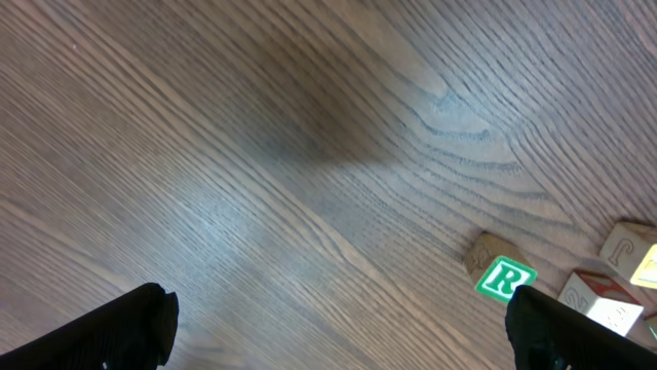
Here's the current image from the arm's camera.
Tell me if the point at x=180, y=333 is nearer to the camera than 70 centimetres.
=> Yes
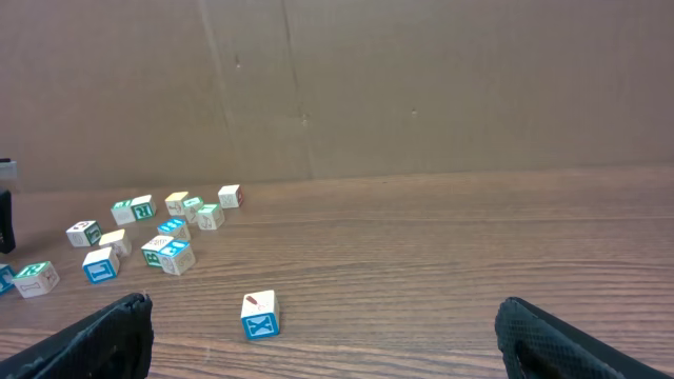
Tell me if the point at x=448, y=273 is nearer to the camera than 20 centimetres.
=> No
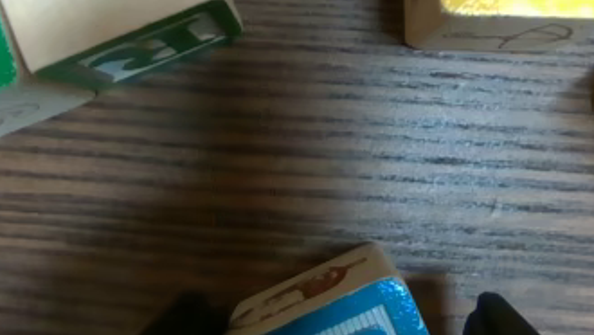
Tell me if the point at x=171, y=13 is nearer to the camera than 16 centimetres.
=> Yes
